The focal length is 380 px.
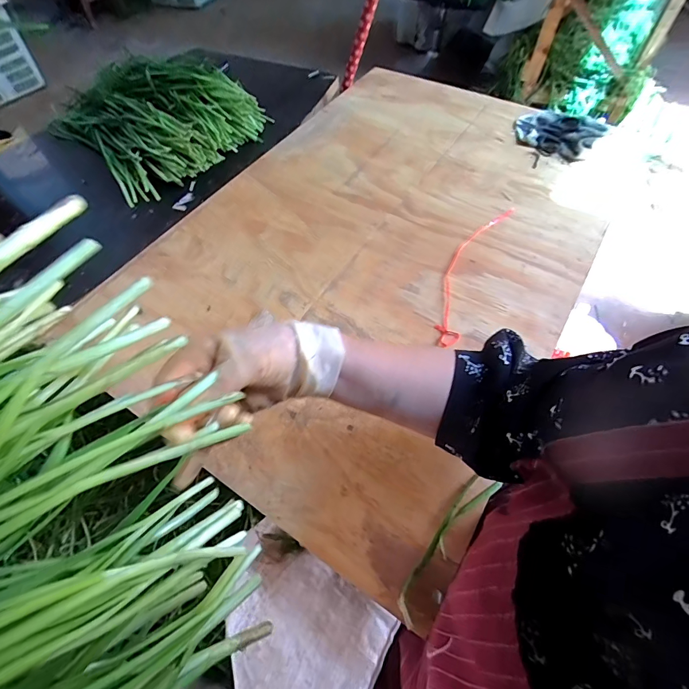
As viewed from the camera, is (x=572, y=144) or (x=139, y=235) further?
(x=572, y=144)

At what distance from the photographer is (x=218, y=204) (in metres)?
0.670

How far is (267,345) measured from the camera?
0.819ft

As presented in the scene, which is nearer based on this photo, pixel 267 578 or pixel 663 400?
pixel 663 400

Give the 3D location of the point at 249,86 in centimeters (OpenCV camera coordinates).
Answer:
(-26.6, -72.3, 106.5)

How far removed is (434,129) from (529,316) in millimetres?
488

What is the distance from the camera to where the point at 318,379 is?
28.3 centimetres

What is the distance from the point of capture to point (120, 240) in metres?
0.654

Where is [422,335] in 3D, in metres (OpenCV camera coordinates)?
(0.105, -0.012, 0.513)

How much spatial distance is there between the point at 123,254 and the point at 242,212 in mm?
210

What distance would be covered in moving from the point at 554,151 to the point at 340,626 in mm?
865

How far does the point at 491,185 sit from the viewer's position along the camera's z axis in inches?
27.00

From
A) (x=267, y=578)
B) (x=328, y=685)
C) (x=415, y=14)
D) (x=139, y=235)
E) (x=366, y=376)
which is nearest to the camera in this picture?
(x=366, y=376)

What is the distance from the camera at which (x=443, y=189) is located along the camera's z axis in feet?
2.223

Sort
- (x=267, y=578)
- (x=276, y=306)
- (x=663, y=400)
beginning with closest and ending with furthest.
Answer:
(x=663, y=400)
(x=267, y=578)
(x=276, y=306)

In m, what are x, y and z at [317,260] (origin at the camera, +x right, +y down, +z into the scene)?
(-0.042, -0.131, 0.591)

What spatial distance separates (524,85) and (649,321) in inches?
56.76

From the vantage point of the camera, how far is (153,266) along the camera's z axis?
59.2cm

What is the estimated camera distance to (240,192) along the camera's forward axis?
0.687 meters

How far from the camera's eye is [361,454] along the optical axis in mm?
432

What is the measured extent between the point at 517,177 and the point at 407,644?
0.723 metres

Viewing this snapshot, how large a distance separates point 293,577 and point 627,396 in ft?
1.266

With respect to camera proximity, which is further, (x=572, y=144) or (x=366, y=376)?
(x=572, y=144)
